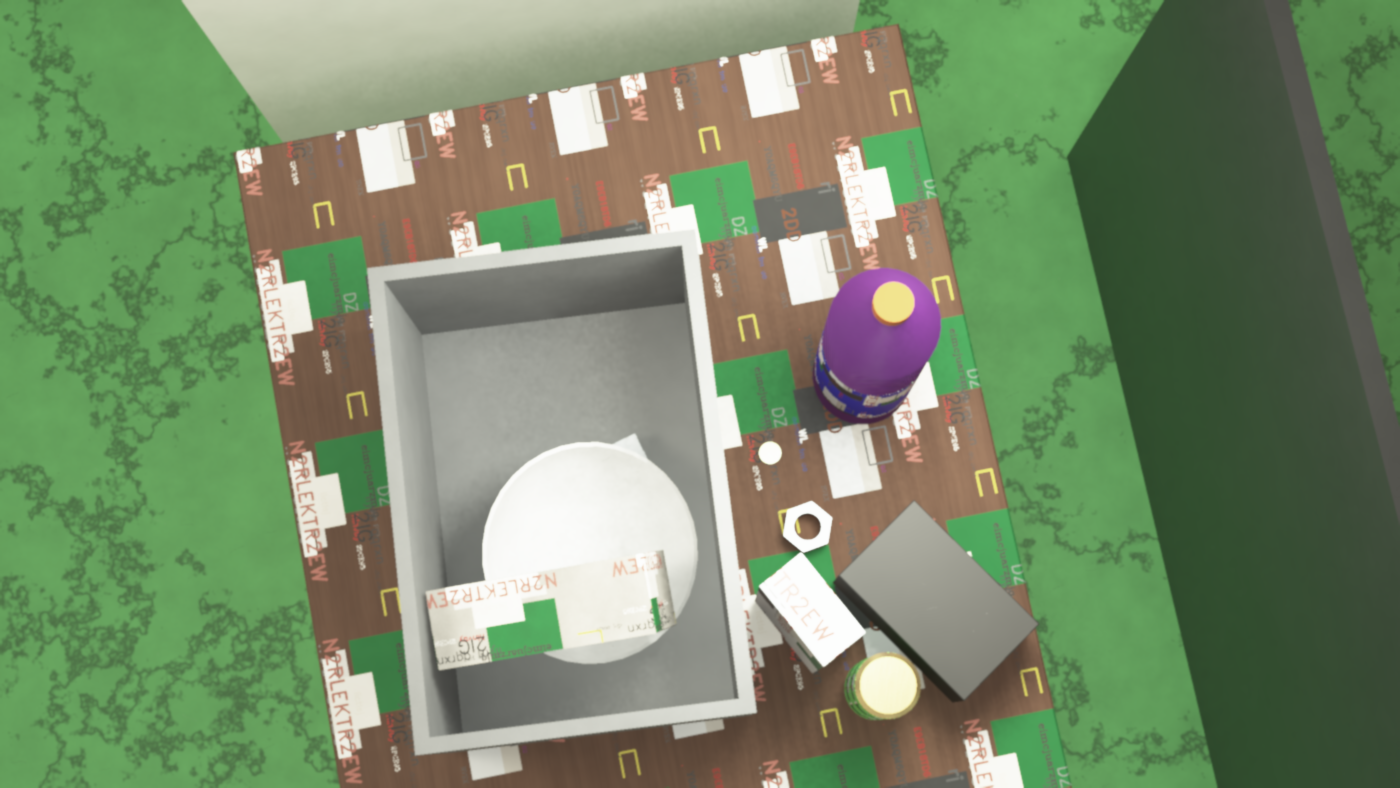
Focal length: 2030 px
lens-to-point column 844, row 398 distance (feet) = 5.6
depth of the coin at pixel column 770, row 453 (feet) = 5.9
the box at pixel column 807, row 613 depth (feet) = 5.2
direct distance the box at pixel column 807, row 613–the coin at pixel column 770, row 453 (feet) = 0.8
